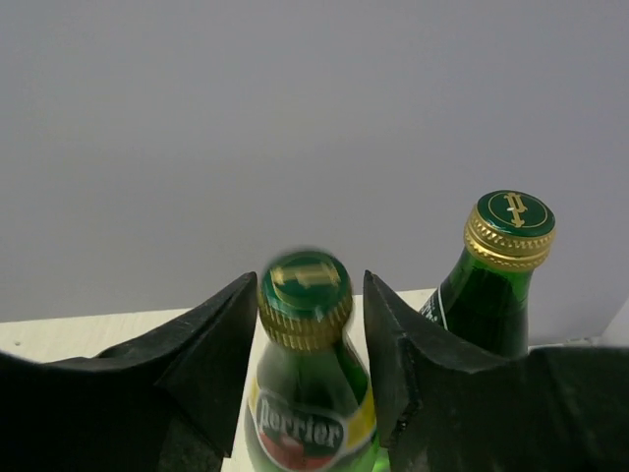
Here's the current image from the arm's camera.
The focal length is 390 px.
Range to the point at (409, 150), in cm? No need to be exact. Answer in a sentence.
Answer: Relative to the camera, the point at (409, 150) sits at a depth of 42 centimetres.
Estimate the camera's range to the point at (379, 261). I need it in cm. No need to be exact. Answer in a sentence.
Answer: From where the picture was taken, the point at (379, 261) is about 53 centimetres away.
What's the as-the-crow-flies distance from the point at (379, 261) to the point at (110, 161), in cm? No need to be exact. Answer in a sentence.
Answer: The straight-line distance between the point at (379, 261) and the point at (110, 161) is 35 centimetres.
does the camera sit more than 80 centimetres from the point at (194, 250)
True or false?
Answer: False.
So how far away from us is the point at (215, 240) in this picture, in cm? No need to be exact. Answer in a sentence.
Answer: The camera is separated from the point at (215, 240) by 49 centimetres.
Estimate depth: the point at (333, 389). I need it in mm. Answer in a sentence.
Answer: The point at (333, 389) sits 132 millimetres from the camera.
